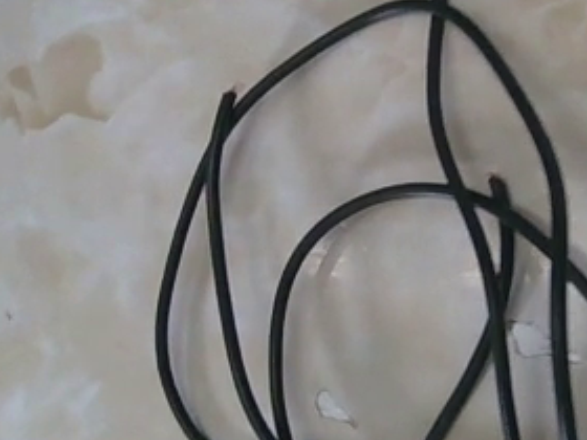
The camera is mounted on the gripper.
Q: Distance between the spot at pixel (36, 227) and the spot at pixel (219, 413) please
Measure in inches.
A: 3 inches
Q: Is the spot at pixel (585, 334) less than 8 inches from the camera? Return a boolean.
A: true
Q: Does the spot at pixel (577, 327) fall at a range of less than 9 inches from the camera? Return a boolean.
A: true
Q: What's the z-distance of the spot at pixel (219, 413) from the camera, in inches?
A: 8 inches
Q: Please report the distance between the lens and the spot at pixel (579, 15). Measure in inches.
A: 6 inches
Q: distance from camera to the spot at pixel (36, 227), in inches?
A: 10 inches
